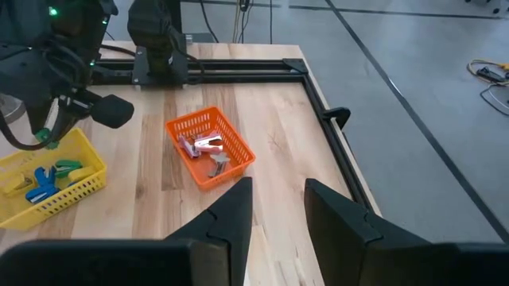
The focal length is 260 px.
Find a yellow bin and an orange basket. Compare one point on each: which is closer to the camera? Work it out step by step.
Yellow bin: pixel (21, 214), depth ≈ 35.2 cm
Orange basket: pixel (205, 121), depth ≈ 53.8 cm
Comparison: 35.2 < 53.8
Closer: yellow bin
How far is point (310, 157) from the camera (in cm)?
55.5
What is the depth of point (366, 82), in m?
2.242
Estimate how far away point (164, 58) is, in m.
0.581
